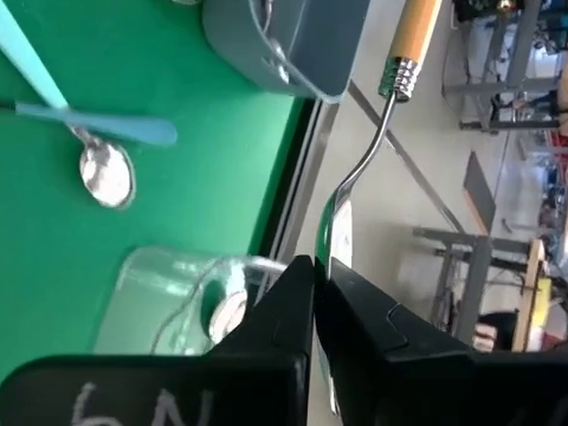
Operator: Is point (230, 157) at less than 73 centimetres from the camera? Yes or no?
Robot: Yes.
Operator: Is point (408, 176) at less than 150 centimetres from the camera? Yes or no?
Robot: No.
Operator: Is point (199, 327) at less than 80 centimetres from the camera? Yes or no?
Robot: Yes.
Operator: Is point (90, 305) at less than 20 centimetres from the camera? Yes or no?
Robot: No.
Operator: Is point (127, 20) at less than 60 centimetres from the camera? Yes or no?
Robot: Yes.
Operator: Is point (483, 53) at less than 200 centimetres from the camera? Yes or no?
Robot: No.
